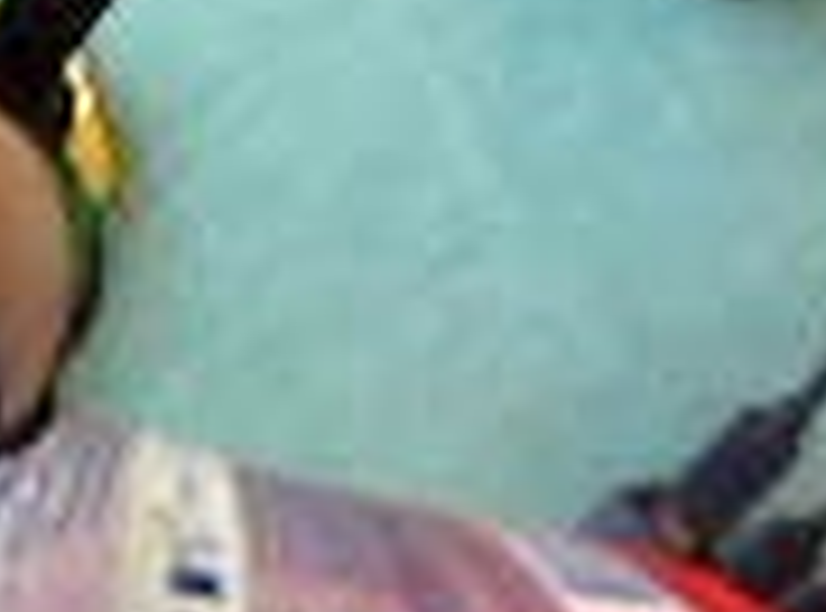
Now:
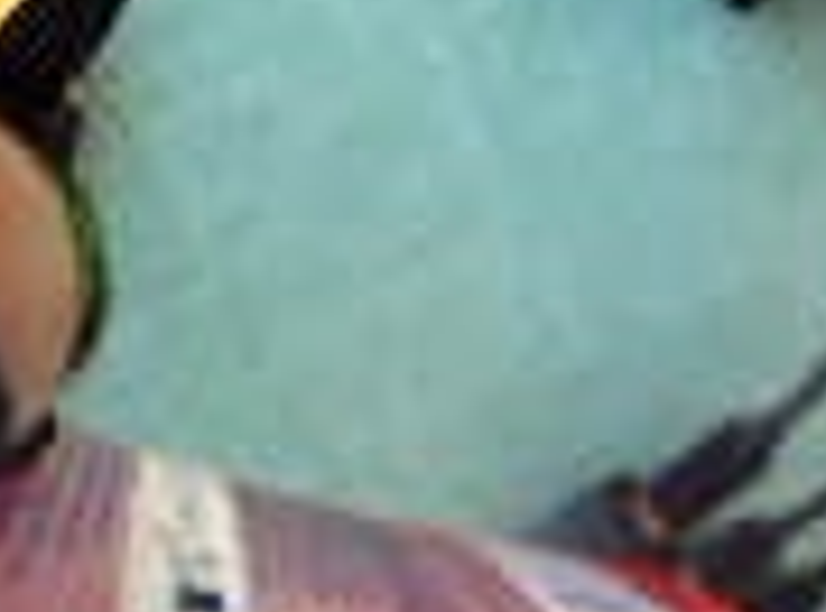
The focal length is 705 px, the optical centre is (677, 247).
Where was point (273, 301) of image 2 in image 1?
[300, 341]
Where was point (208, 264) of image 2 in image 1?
[240, 312]
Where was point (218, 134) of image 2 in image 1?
[241, 192]
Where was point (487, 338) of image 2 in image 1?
[507, 357]
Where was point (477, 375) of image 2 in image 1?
[501, 396]
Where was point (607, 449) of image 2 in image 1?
[632, 457]
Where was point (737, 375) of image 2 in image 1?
[775, 370]
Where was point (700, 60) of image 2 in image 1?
[701, 52]
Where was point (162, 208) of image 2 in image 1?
[196, 266]
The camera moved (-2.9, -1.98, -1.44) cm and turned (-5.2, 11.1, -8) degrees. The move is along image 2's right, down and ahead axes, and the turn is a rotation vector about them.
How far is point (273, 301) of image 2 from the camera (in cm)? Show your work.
Same point in image 1: (300, 341)
Lens distortion: too large to triangulate
Estimated depth ≈ 16.4 cm
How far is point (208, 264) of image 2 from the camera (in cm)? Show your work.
Same point in image 1: (240, 312)
Lens distortion: too large to triangulate
Estimated depth ≈ 15.9 cm
